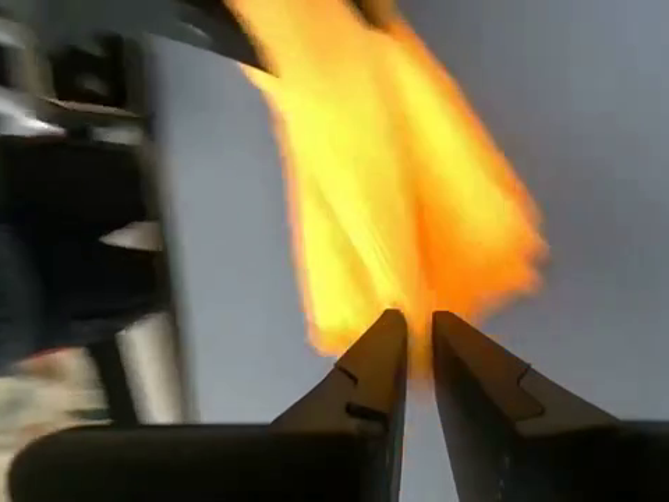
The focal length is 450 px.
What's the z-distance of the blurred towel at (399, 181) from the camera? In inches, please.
The depth is 5.0 in.
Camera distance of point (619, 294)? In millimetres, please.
It's roughly 115 mm from the lens.
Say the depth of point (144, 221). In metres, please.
About 0.262 m.
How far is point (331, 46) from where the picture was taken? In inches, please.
Estimated at 5.2 in.
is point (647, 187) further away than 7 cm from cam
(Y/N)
Y
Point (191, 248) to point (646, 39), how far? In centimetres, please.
Estimated: 20.6 cm.
